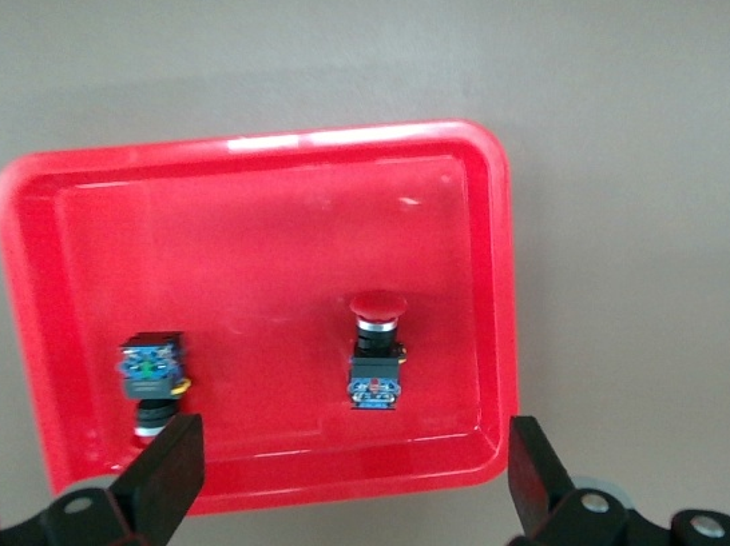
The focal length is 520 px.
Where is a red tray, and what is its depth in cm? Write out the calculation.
Location: (239, 242)
Opposite edges: (21, 341), (513, 301)
Span in the image = sqrt((513 - 21)^2 + (341 - 301)^2) = 494 px
Physical span: about 32.9 cm
Distance = focal length * physical span / span in the image = 520 * 32.9 / 494 = 34.6 cm
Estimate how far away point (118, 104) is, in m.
0.343
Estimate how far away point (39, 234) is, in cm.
34.0
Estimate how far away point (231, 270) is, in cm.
36.5
